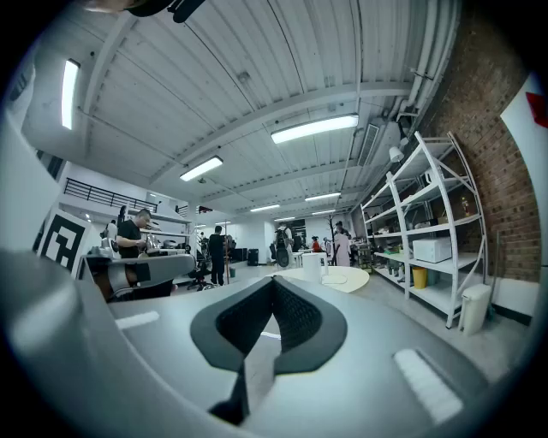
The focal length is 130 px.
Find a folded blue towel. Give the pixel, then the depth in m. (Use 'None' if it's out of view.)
None
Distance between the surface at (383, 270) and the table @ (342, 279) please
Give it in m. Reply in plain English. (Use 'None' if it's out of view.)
distance from the surface at (383, 270) to the table @ (342, 279) is roughly 2.50 meters
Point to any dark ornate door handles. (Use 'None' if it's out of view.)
None
